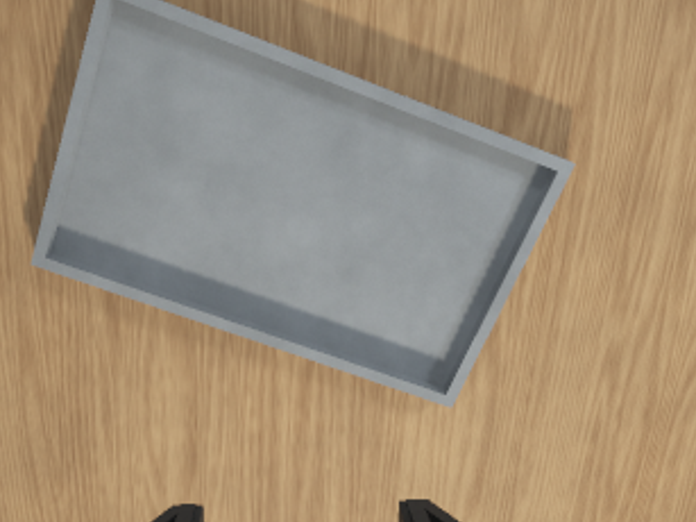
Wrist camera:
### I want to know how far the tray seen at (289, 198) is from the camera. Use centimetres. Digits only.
40.9

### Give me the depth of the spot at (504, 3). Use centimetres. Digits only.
39.0

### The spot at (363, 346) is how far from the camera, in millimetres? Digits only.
438

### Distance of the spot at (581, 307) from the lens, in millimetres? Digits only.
443

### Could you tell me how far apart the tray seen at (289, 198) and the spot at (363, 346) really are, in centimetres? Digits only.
10.2

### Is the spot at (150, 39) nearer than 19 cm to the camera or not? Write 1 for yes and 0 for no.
0

